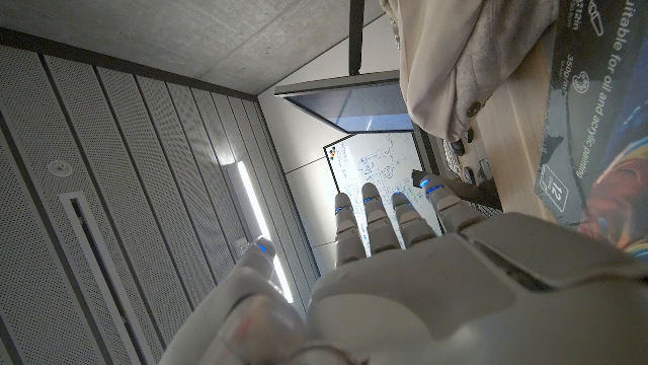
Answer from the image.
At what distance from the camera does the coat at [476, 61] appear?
The coat at [476, 61] is at a depth of 0.191m.

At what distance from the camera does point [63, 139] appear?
Point [63, 139] is at a depth of 1.049m.

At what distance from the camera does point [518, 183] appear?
Point [518, 183] is at a depth of 0.354m.

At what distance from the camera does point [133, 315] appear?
Point [133, 315] is at a depth of 1.077m.

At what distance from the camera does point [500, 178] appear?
Point [500, 178] is at a depth of 0.443m.

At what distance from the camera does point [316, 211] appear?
Point [316, 211] is at a depth of 2.556m.

